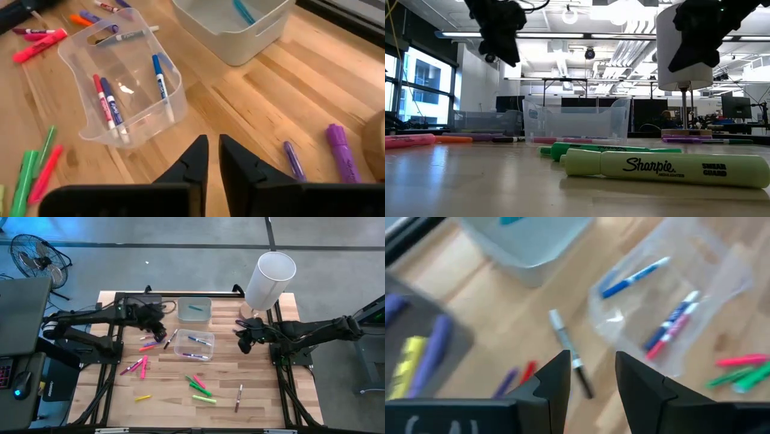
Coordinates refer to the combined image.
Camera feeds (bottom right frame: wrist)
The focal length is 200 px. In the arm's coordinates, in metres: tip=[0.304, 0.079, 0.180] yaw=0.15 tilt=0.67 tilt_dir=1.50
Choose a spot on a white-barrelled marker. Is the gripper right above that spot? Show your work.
White-barrelled marker: at (562, 334)
Spot straight below the gripper: (565, 377)
Gap right in the image ≈ -0.007 m
Gap up in the image ≈ 0.058 m
Image right, in the arm's axes = (cos(yaw), sin(yaw)) = (cos(0.15), sin(0.15)) = (0.989, 0.149)
Image up, in the arm's axes = (-sin(yaw), cos(yaw)) = (-0.149, 0.989)
Move = gap right × image right + gap up × image up = -0.007 × (0.989, 0.149) + 0.058 × (-0.149, 0.989) = (-0.016, 0.056) m
Target = tip + move = (0.304, 0.079) + (-0.016, 0.056) = (0.288, 0.135) m
Length of the move = √((-0.016)² + 0.056²) = 0.058 m
Lined up (within 0.02 m)? 0.058 ≥ 0.02, so no
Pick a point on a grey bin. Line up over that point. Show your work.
Grey bin: at (526, 241)
Spot straight below the gripper: (565, 377)
Gap right in the image ≈ -0.068 m
Gap up in the image ≈ 0.205 m
Image right, in the arm's axes = (cos(yaw), sin(yaw)) = (cos(0.15), sin(0.15)) = (0.989, 0.149)
Image up, in the arm's axes = (-sin(yaw), cos(yaw)) = (-0.149, 0.989)
Move = gap right × image right + gap up × image up = -0.068 × (0.989, 0.149) + 0.205 × (-0.149, 0.989) = (-0.098, 0.193) m
Target = tip + move = (0.304, 0.079) + (-0.098, 0.193) = (0.206, 0.272) m
Length of the move = √((-0.098)² + 0.193²) = 0.216 m
Lined up before moving (within 0.02 m)? 0.216 ≥ 0.02, so no
